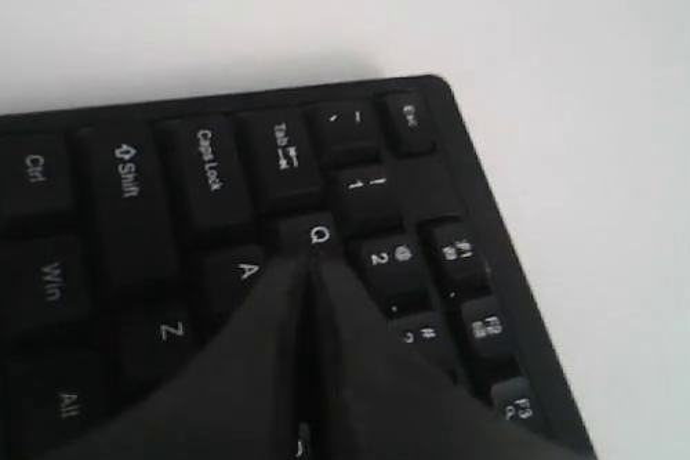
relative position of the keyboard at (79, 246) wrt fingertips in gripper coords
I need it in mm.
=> 46 millimetres left / 5 millimetres up / 25 millimetres forward
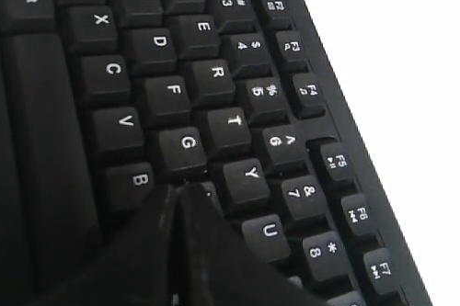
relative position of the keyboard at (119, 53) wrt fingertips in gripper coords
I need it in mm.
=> 18 millimetres left / 39 millimetres up / 49 millimetres forward
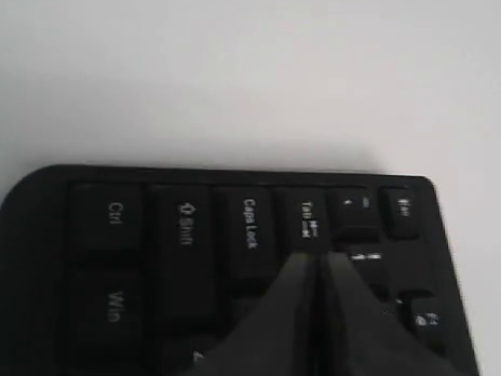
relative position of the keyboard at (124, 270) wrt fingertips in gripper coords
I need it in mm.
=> 49 millimetres left / 2 millimetres up / 19 millimetres forward
